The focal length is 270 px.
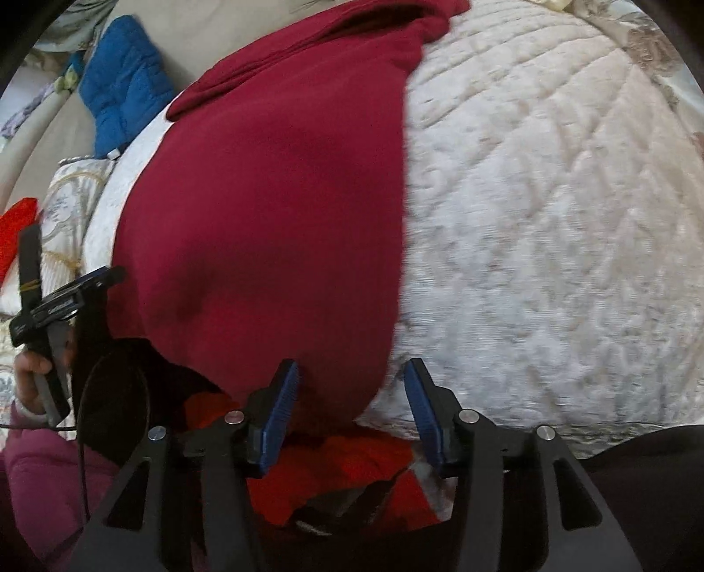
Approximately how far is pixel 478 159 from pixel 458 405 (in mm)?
123

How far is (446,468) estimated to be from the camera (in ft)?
0.199

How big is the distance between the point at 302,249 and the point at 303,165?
0.046 meters

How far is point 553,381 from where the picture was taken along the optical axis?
87mm

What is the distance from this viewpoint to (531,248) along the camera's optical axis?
0.105m

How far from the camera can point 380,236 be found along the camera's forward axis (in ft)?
0.404

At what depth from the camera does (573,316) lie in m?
0.091

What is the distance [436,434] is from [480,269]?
0.249 ft

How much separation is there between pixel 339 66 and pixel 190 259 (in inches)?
6.73

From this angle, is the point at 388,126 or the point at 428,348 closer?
the point at 428,348

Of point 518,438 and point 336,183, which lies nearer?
point 518,438

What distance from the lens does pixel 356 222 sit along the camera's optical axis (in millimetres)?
122

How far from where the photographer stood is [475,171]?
0.123 metres

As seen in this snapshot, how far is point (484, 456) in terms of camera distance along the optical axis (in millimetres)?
53

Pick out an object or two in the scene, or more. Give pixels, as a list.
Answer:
- bright orange-red cloth [352, 466]

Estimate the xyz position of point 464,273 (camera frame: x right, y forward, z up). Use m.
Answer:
(0.050, 0.114, 0.010)

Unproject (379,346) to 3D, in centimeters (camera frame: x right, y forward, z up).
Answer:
(1.2, 11.8, -2.2)

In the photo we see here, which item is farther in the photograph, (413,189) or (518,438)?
(413,189)
